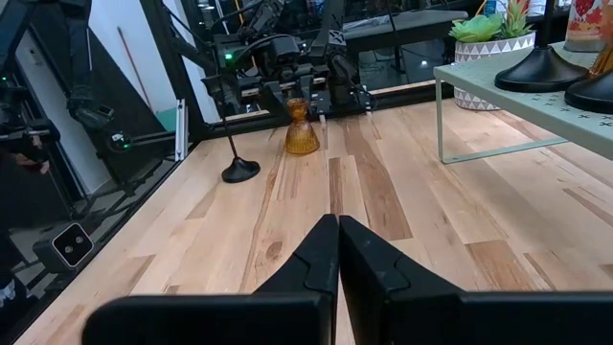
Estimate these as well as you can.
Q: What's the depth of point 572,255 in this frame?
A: Depth: 27.6 centimetres.
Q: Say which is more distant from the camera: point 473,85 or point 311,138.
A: I'd go with point 311,138.
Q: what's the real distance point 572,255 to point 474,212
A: I get 9.5 centimetres.
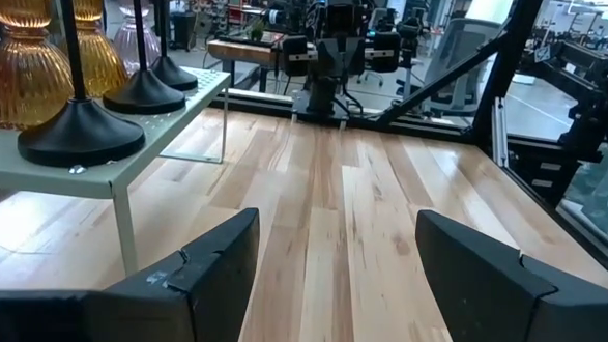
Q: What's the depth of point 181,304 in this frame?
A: Depth: 5.6 centimetres.
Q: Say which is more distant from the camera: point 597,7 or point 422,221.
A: I'd go with point 597,7.
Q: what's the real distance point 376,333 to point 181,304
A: I get 26.8 centimetres.
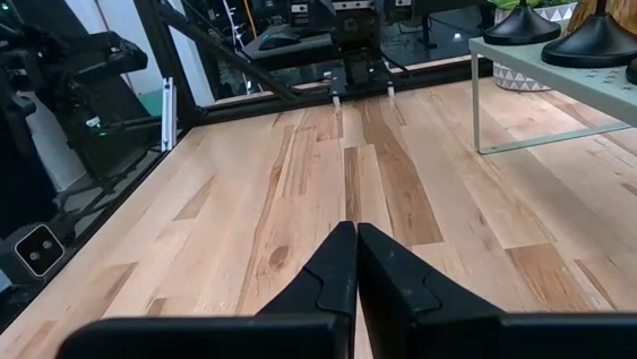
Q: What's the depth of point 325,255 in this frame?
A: Depth: 8.1 centimetres.
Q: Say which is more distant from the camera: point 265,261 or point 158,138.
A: I'd go with point 158,138.
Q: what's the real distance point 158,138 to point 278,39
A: I get 52.0 centimetres.
